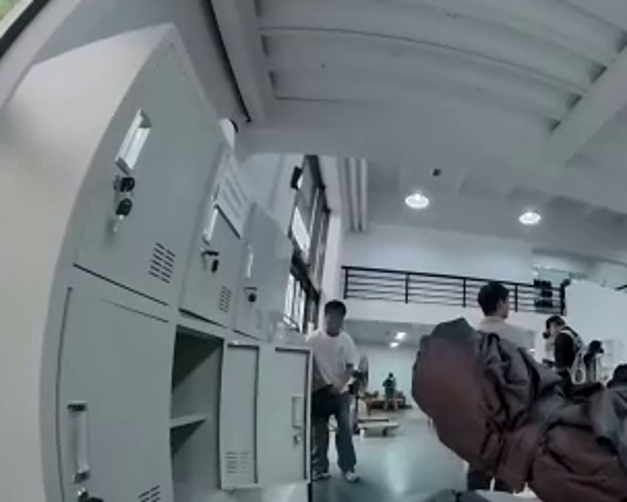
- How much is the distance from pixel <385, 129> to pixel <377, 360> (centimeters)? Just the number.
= 449
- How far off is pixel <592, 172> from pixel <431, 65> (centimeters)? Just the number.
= 133
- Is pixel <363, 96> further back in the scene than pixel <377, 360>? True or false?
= False
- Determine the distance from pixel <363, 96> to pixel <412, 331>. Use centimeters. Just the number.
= 454
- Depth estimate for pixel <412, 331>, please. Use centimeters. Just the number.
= 547
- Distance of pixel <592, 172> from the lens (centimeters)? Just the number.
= 165
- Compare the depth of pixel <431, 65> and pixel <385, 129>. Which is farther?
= pixel <385, 129>
